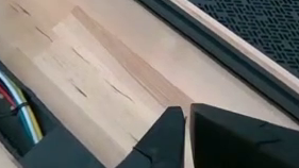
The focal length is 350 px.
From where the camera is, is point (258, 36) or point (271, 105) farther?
point (258, 36)

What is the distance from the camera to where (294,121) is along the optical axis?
1.177ft

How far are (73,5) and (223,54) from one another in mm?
196

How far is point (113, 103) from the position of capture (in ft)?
1.250

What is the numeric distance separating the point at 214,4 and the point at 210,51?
368mm

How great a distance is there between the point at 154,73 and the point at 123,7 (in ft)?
0.318

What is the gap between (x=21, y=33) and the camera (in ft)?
1.381

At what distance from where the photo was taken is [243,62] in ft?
1.217

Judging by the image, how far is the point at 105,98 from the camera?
0.384m

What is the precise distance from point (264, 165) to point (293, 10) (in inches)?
28.26

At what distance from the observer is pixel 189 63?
15.42 inches

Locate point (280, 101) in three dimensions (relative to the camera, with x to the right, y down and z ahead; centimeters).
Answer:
(13.7, 1.8, 35.9)

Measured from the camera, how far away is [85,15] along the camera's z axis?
0.424 metres

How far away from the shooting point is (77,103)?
1.259 feet

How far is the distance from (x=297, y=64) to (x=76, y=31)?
0.448 metres

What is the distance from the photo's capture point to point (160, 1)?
408mm

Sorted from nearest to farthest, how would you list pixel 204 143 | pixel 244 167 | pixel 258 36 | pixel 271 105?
pixel 244 167 → pixel 204 143 → pixel 271 105 → pixel 258 36

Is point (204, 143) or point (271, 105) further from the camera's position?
point (271, 105)

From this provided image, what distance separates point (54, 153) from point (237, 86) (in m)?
0.199

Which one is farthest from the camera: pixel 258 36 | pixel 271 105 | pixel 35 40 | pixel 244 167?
pixel 258 36

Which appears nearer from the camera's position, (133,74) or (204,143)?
(204,143)

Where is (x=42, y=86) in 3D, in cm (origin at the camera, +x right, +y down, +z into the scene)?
(-12.1, 0.2, 39.4)

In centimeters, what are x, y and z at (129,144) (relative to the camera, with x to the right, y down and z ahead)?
(-2.1, 6.1, 36.4)
